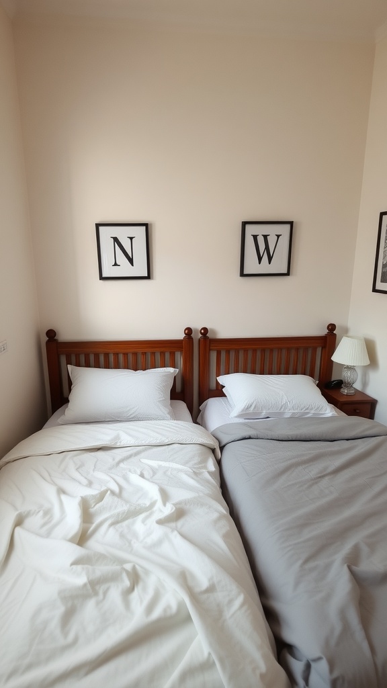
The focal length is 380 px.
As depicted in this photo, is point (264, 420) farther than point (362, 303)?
No

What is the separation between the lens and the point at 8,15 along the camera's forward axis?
2.05 meters

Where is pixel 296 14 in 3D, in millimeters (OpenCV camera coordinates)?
(579, -1852, 2143)

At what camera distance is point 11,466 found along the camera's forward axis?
1702 mm

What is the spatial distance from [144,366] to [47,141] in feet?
4.85

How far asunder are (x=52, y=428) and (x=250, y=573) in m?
1.25

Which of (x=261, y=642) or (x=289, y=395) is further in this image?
(x=289, y=395)

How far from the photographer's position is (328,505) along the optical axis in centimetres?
144

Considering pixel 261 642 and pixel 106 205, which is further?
pixel 106 205

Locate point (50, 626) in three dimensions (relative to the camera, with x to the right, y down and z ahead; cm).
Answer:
(-36, 70, 95)

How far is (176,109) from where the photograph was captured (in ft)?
7.55

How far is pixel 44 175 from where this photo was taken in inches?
89.9

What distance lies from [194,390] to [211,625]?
5.67 ft

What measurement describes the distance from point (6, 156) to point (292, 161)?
1.69m

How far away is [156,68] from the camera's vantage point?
7.32 feet

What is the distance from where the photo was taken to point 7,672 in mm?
857

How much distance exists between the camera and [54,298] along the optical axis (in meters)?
2.45

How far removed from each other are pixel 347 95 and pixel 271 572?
8.78 ft

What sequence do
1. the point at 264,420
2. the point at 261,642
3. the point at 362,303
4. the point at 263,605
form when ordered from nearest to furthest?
1. the point at 261,642
2. the point at 263,605
3. the point at 264,420
4. the point at 362,303

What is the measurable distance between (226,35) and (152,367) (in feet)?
6.74

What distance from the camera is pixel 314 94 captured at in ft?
7.79

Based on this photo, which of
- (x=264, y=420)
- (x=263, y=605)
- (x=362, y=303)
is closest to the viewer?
(x=263, y=605)

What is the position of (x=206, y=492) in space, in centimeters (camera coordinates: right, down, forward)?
(5, 59, 153)
